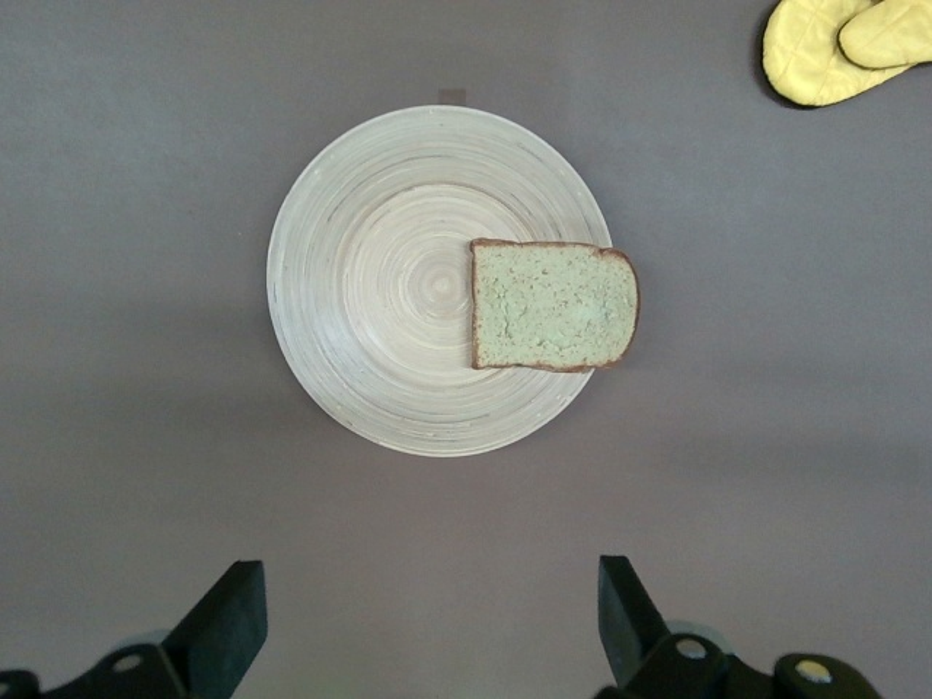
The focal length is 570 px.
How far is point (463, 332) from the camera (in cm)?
52.7
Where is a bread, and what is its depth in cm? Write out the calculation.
Pixel: (555, 305)
Edges: (474, 303), (639, 309)
Size in pixels = √((639 - 474)² + (309 - 303)²) = 165 px
Real size ≈ 14.0 cm
Depth = focal length × real size / size in pixels = 570 × 14.0 / 165 = 48.4 cm
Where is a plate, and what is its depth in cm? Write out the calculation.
Pixel: (376, 224)
Edges: (407, 451), (461, 107)
Size in pixels = √((461 - 407)² + (451 - 107)²) = 348 px
Real size ≈ 30.0 cm
Depth = focal length × real size / size in pixels = 570 × 30.0 / 348 = 49.1 cm
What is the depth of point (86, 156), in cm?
49.5
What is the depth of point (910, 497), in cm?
57.9
